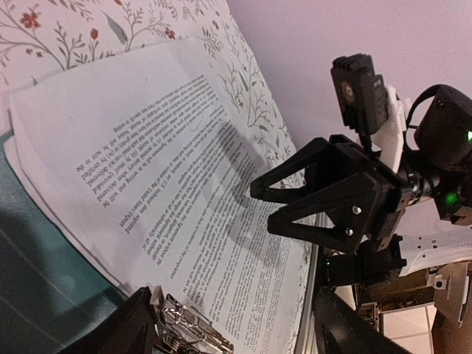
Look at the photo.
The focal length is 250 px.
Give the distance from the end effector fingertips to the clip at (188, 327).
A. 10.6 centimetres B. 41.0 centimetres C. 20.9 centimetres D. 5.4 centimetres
D
